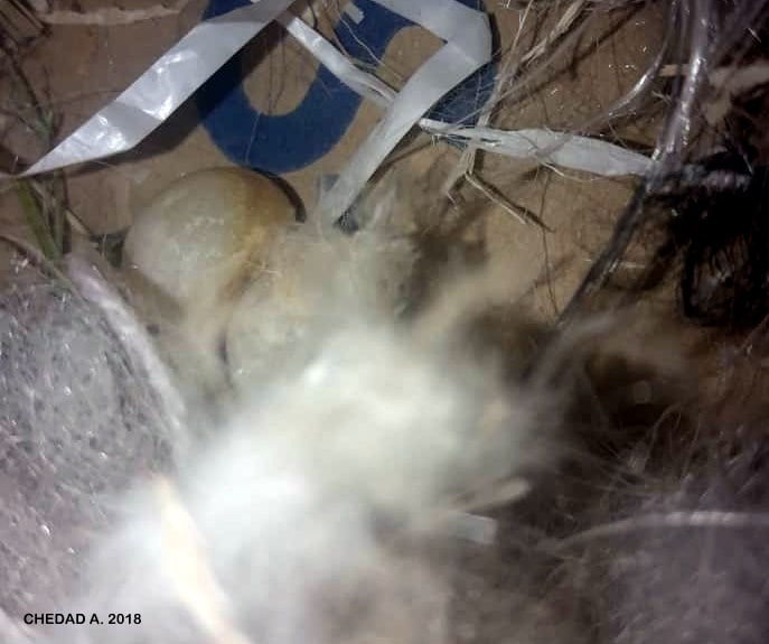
distance camera to the white plastic tape at (483,136): 15.0 cm
